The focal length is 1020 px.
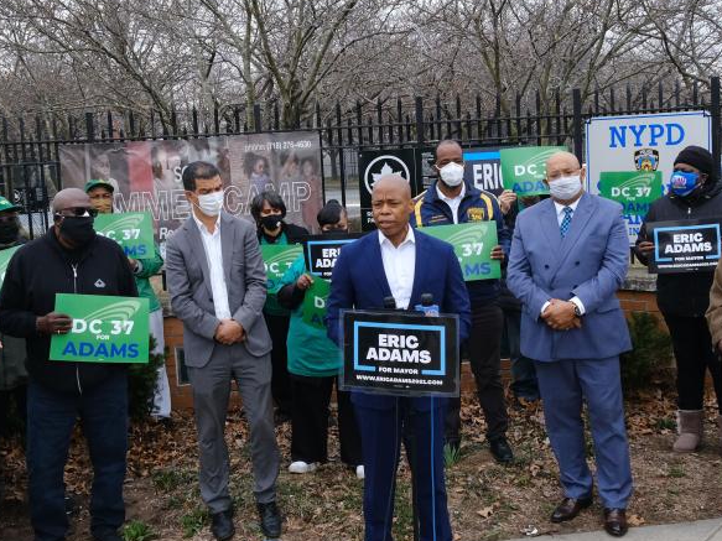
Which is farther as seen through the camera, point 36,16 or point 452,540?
point 36,16

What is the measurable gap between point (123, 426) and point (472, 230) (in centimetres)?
251

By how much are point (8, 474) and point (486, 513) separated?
3.23 m

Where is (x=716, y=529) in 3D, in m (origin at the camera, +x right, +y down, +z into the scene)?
(1.92, 1.40, 5.53)

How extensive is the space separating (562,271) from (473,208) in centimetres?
162

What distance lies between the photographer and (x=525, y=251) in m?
5.65

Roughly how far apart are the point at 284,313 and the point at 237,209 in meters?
1.97

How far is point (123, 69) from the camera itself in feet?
46.1

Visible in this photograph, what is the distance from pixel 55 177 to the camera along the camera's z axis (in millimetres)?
8567

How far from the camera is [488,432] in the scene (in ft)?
22.3

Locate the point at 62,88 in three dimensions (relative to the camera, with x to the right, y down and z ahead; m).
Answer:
(-4.74, -2.89, 16.10)

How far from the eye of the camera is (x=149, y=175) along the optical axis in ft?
27.8

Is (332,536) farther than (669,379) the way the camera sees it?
No

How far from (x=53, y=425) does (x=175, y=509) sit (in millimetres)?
1102

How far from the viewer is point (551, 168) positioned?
5.56m

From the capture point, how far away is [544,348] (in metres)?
5.51

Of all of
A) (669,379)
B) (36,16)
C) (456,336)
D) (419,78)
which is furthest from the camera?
(419,78)

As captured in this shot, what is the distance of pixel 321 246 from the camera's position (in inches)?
259

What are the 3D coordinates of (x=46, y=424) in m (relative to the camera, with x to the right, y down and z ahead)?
(-1.68, 0.82, 5.45)

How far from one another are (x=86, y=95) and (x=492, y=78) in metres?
6.26

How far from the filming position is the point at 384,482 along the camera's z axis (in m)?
4.75

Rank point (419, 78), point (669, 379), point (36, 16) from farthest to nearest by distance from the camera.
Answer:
point (419, 78)
point (36, 16)
point (669, 379)
